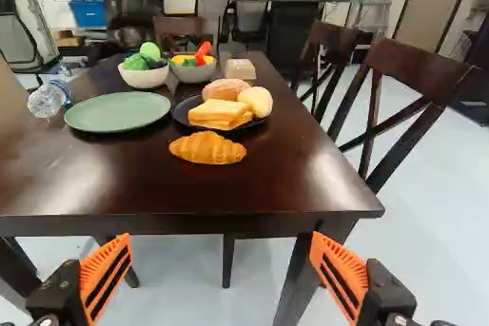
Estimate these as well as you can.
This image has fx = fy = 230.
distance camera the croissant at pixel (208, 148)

15.7 in.

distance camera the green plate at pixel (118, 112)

22.7 in.

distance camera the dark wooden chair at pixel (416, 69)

20.2 in.

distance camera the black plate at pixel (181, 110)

22.8 in.

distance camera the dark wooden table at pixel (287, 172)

15.5 in.

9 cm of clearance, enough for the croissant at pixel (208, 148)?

Yes.

